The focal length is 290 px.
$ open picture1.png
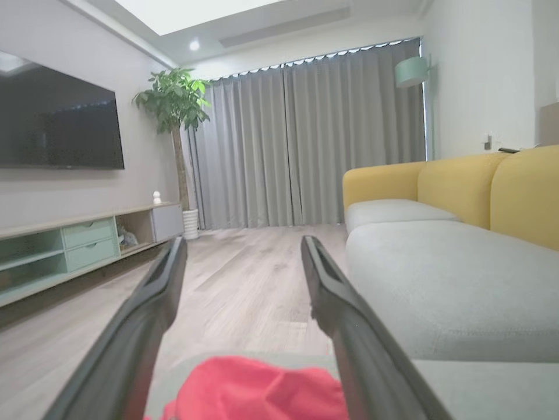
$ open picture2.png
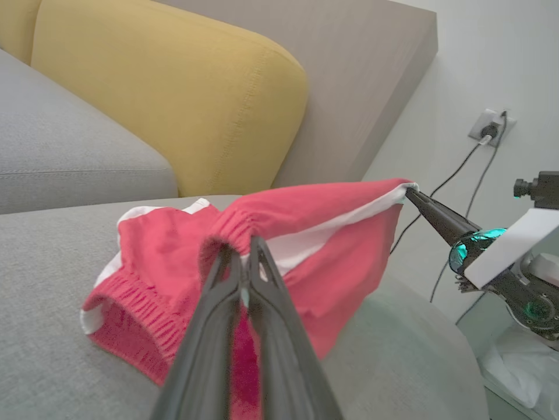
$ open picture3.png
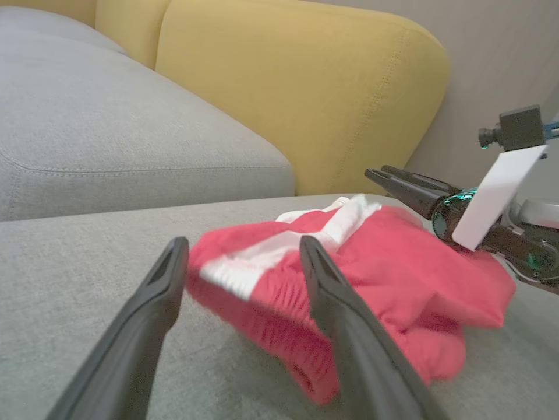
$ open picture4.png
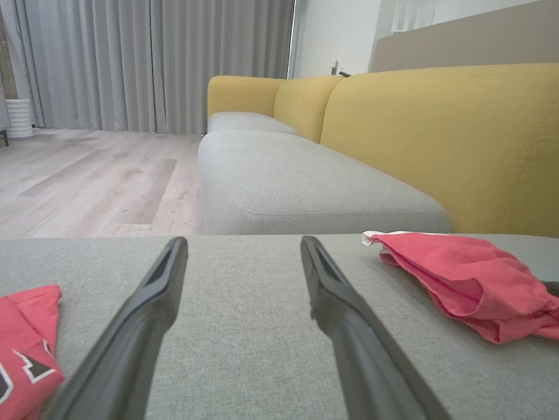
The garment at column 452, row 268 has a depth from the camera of 29 centimeters.
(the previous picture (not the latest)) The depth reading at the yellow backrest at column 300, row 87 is 71 centimeters.
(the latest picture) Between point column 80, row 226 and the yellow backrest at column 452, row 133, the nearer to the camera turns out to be the yellow backrest at column 452, row 133.
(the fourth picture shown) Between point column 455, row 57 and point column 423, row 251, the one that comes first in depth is point column 423, row 251.
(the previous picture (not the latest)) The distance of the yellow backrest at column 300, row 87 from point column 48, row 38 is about 84 centimeters.
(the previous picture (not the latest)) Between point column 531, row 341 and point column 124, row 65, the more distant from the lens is point column 124, row 65.
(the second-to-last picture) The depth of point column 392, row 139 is 70 centimeters.
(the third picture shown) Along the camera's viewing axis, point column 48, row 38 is 82 centimeters out.
